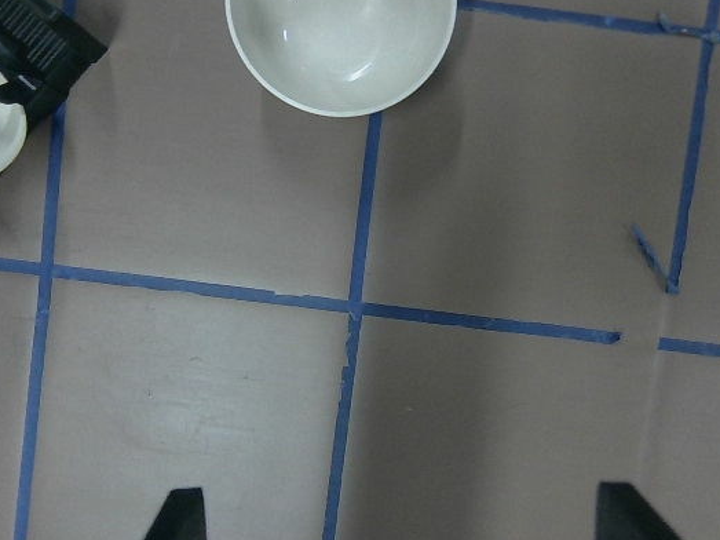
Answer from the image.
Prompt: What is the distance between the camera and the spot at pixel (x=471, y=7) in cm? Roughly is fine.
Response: about 49 centimeters

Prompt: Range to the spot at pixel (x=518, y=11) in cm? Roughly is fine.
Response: about 49 centimeters

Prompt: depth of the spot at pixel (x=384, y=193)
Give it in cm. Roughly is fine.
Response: about 49 centimeters

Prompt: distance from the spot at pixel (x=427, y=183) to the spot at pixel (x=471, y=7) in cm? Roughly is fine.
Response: about 14 centimeters

